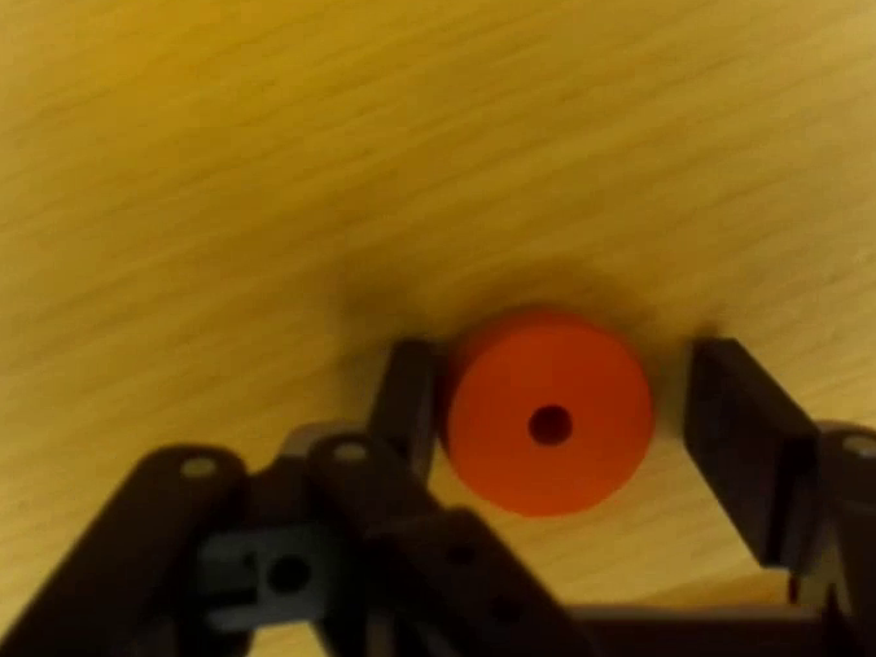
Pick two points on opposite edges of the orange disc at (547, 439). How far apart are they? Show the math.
Actual span: about 3.6 cm
Edge pixels: (538, 515), (562, 313)
Span in the image = sqrt((562 - 538)^2 + (515 - 313)^2) = 203 px
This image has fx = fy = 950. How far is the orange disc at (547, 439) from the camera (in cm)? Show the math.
Depth = focal length * actual span / span in the image = 950 * 3.6 / 203 = 16.8 cm
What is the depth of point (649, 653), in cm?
9.0
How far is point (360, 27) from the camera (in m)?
0.15
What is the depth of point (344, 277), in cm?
16.2
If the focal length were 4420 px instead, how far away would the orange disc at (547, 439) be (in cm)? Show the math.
Depth = focal length * actual span / span in the image = 4420 * 3.6 / 203 = 78.4 cm
